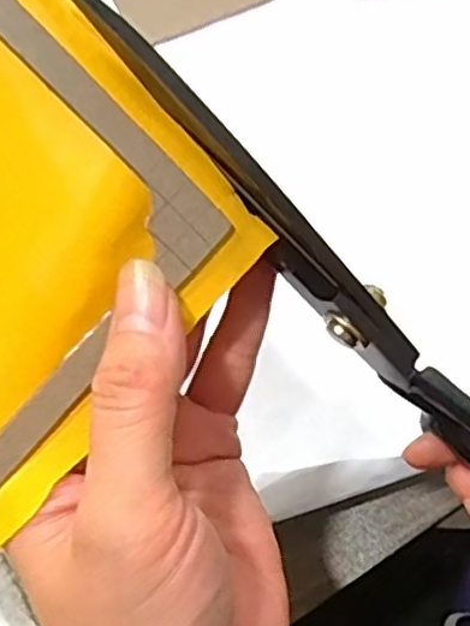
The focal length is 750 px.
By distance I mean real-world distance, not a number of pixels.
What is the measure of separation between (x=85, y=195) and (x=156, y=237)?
0.76 inches

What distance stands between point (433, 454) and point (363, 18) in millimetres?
353

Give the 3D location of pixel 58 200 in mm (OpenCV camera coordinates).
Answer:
(-42, -27, 189)

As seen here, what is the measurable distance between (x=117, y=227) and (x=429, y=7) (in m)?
0.391

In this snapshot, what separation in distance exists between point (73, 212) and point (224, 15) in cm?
36.1

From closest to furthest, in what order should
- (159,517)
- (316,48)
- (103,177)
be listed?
(159,517)
(103,177)
(316,48)

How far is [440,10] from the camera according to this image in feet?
1.648

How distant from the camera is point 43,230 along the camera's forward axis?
0.189 m

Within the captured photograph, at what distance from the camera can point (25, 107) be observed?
0.184 m

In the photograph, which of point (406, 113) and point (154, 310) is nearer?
point (154, 310)

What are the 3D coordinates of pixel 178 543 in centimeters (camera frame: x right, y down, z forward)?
(-1.3, 5.4, 17.0)

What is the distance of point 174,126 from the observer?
0.193 m

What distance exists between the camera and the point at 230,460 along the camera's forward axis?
0.225m

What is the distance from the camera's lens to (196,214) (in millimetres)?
196

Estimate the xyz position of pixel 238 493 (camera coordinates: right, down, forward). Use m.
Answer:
(0.001, 0.054, 0.221)

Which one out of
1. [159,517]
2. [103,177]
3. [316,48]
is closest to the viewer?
[159,517]

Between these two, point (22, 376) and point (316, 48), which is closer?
point (22, 376)

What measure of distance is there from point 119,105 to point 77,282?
44 millimetres

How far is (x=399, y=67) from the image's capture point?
0.508 meters

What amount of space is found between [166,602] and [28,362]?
0.069 m

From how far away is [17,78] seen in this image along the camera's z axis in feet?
0.598

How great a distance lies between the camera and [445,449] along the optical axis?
0.809 feet
